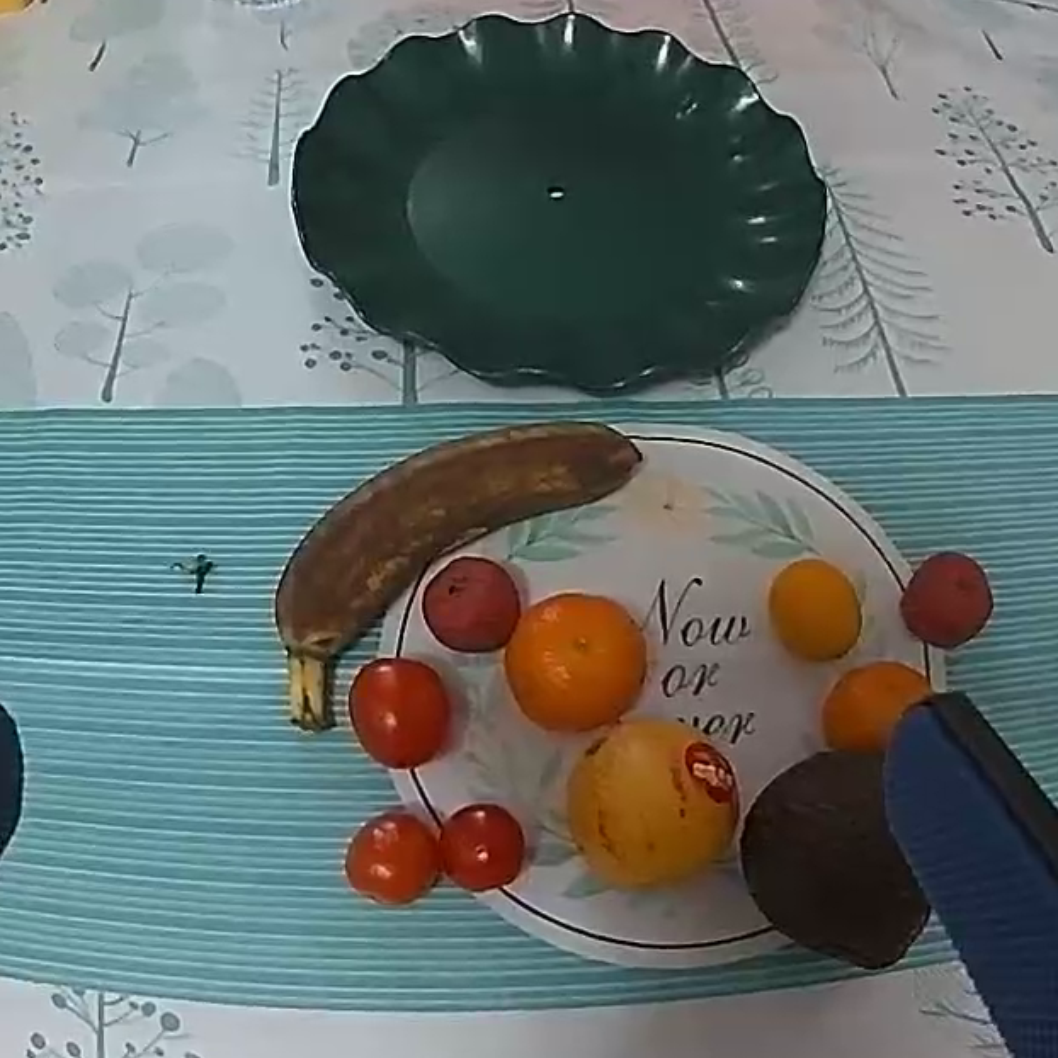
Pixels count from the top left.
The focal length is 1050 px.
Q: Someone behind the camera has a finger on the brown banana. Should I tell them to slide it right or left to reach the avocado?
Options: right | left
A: right
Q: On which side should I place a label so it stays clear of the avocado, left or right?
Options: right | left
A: left
